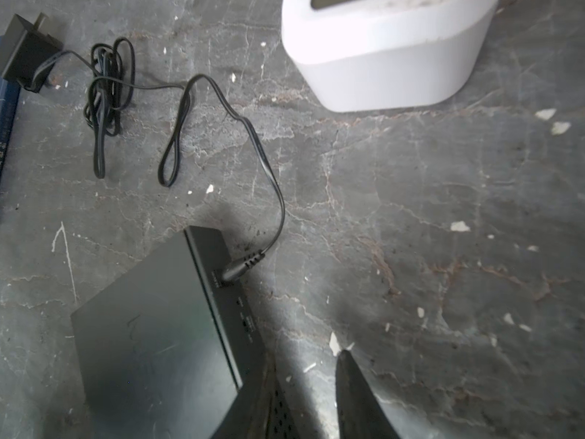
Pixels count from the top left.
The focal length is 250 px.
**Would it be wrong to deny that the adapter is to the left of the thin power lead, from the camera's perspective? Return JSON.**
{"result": "yes"}

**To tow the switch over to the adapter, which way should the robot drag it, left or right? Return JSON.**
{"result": "left"}

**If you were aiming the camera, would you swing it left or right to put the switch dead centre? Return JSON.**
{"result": "left"}

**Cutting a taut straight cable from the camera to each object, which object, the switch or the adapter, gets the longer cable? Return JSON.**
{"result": "the adapter"}

